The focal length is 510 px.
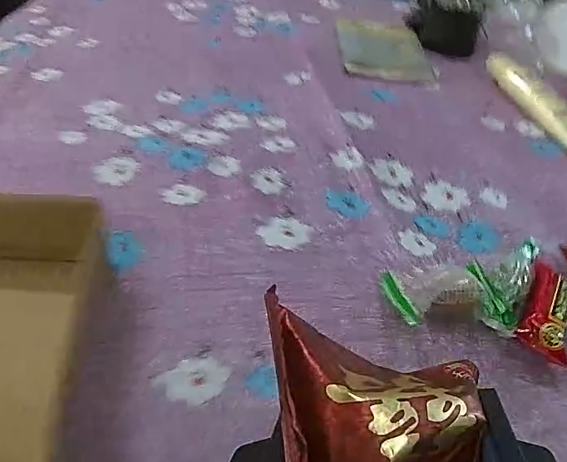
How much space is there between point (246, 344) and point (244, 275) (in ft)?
0.13

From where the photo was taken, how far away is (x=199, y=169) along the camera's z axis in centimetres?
30.2

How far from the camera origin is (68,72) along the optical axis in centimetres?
39.7

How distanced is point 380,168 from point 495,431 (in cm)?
23.8

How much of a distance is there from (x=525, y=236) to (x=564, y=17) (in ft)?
1.02

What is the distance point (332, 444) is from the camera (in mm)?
91

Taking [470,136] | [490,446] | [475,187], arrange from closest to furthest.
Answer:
[490,446] < [475,187] < [470,136]

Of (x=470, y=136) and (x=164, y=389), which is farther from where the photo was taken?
(x=470, y=136)

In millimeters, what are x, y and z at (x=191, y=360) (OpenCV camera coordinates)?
(-40, 53, 208)

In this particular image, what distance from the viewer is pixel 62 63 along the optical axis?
0.41 meters

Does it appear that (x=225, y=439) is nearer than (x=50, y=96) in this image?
Yes

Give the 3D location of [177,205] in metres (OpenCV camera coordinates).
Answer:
(-0.059, -0.014, 0.278)

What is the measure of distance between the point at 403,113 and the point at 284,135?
0.10m

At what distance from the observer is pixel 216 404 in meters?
0.19

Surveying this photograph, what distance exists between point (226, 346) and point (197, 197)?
0.10 meters

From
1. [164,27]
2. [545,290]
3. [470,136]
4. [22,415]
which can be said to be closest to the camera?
[22,415]

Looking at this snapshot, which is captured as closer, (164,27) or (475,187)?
(475,187)

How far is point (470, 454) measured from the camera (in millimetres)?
91

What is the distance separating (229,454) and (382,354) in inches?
3.12

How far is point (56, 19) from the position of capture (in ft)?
1.60

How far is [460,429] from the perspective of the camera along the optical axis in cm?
8.9

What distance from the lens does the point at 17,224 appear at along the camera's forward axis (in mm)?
224

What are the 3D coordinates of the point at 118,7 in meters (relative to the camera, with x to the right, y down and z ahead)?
(-0.194, -0.246, 0.514)
